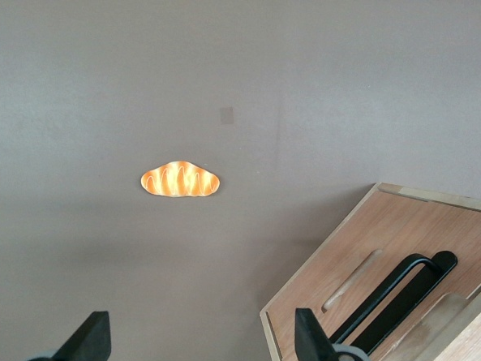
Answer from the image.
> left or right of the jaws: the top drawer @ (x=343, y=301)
I'm going with right.
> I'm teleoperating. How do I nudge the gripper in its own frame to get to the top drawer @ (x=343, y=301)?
Move 0.174 metres to the right, 0.126 metres down and 0.239 metres forward.
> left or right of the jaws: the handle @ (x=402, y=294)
I'm going with right.
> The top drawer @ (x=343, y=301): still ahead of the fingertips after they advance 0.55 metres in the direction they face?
No
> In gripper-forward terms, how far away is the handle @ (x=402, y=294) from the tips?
0.165 metres or so.
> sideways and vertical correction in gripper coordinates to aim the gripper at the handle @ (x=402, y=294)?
The sideways and vertical offset from the gripper's axis to the handle @ (x=402, y=294) is 0.208 metres to the right and 0.081 metres down.
